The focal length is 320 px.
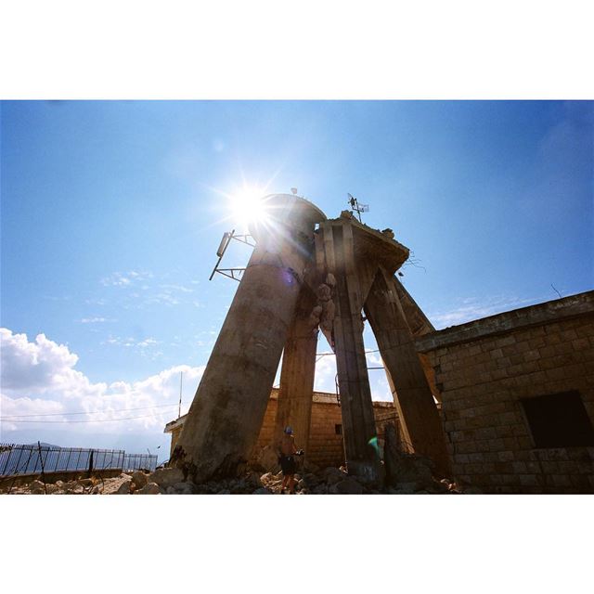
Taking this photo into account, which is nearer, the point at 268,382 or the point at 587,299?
the point at 587,299

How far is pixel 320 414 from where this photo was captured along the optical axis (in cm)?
1519

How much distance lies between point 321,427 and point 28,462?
43.2 feet

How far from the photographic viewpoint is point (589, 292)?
5711 millimetres

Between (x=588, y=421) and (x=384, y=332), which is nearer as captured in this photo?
(x=588, y=421)

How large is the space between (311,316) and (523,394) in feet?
25.0

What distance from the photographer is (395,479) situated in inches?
308

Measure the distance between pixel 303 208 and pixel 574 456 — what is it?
1072 cm

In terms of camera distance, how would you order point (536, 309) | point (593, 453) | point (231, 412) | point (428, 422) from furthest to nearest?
point (428, 422)
point (231, 412)
point (536, 309)
point (593, 453)

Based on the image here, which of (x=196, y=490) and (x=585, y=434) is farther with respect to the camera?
(x=196, y=490)

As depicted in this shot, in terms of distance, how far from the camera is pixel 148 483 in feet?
20.7

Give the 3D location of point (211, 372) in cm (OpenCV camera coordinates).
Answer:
(-229, 202, 848)

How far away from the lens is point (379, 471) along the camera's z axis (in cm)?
812

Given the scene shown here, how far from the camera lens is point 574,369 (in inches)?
220

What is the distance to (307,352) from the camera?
13523 mm

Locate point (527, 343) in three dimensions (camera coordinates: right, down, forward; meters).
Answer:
(4.46, 0.91, 6.15)

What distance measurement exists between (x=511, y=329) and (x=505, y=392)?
123cm

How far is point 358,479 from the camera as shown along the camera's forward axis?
796 centimetres

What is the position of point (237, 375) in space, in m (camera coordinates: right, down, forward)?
(-1.59, 2.08, 8.42)

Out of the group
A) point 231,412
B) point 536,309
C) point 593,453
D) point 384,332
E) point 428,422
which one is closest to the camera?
point 593,453

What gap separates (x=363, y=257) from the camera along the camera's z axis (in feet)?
47.1

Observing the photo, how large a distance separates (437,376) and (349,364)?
12.5 ft

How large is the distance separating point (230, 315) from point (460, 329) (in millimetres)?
6216
